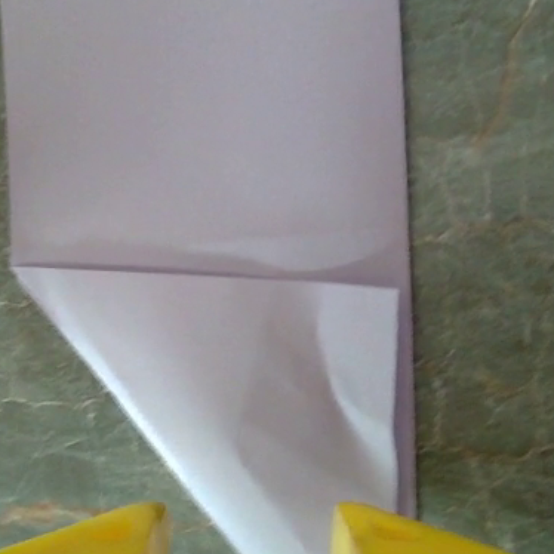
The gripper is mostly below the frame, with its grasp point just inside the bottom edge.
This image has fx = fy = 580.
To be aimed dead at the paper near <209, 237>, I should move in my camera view up.
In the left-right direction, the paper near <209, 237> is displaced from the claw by 9mm to the left.
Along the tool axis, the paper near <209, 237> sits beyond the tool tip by 50mm.
